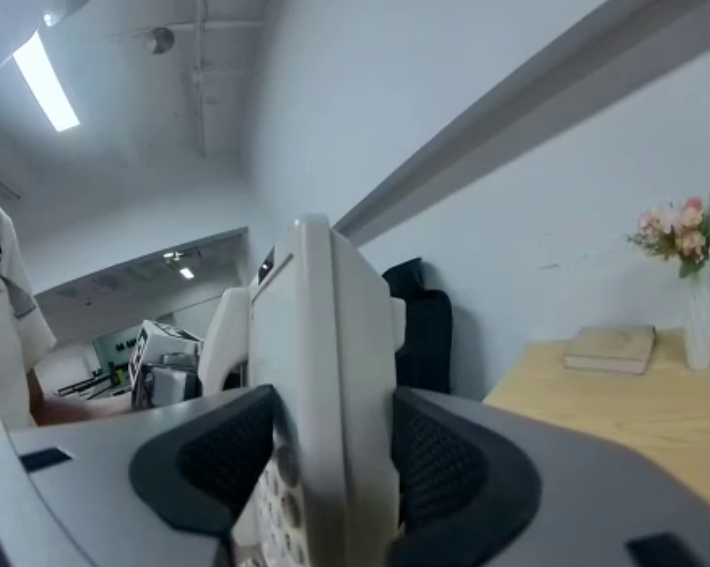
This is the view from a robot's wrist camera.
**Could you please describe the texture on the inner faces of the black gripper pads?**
The inner faces of the black pads have a fine, raised grid-like texture.

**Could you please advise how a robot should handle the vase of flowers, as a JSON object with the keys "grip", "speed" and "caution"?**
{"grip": "hold the vase gently around its body, not by the flowers", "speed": "slow", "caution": "keep it upright so that it does not tip over or break"}

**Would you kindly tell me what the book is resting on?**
The light wooden table

**Say whether the spot at pixel x=523, y=212 sits closer to the lens than the telephone near x=322, y=432 does.**
no

